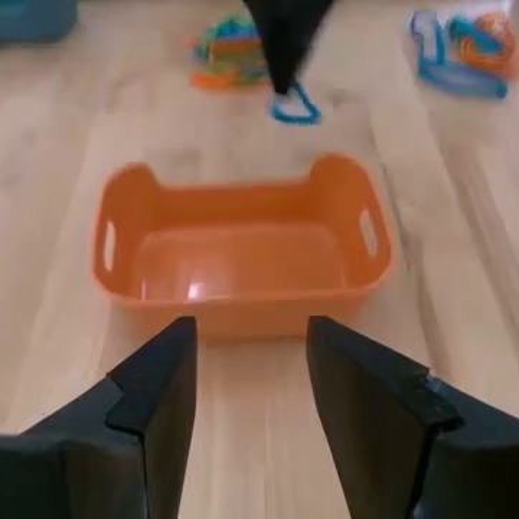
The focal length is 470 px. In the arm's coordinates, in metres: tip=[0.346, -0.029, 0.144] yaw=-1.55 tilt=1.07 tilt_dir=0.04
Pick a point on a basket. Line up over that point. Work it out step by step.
Basket: at (240, 248)
Where the gripper would land: (244, 508)
Offset right in the image ≈ 0.004 m
Offset up in the image ≈ 0.153 m
Image right, in the arm's axes = (cos(yaw), sin(yaw)) = (cos(-1.55), sin(-1.55)) = (0.021, -1.000)
Image up, in the arm's axes = (-sin(yaw), cos(yaw)) = (1.000, 0.021)
Move = offset right · image right + offset up · image up = 0.004 · (0.021, -1.000) + 0.153 · (1.000, 0.021) = (0.153, -0.001) m
Goal = tip + move = (0.346, -0.029) + (0.153, -0.001) = (0.499, -0.030) m
Distance to move = √(0.153² + (-0.001)²) = 0.153 m
Lined up already (within 0.02 m)? 0.153 ≥ 0.02, so no
